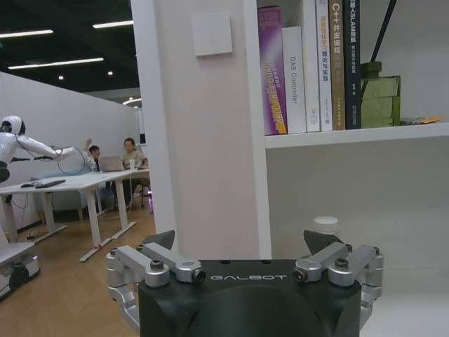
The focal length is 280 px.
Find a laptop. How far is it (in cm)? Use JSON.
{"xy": [109, 164], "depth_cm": 397.4}
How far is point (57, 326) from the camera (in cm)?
169.7
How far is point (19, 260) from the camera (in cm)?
223.1
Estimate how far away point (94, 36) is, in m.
5.329
